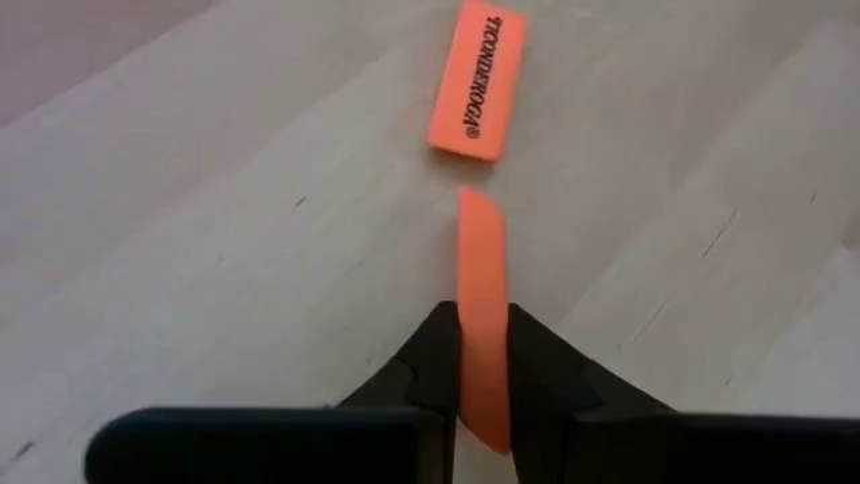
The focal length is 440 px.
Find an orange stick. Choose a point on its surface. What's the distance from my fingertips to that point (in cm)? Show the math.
Where the fingertips would meet: pixel (474, 322), depth ≈ 11.0 cm
Orange stick: pixel (481, 281), depth ≈ 9.8 cm
Forward = object depth − fingertip depth = 9.8 − 11.0 = -1.2 cm
Right of the fingertips ≈ 0.1 cm
Down from the fingertips ≈ -1.1 cm
Total distance = √(forward² + right² + down²) = √((-1.2)² + 0.1² + (-1.1)²) = 1.6 cm
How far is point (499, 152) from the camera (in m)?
0.110
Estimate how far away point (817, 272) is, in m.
0.119
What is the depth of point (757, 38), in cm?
14.2
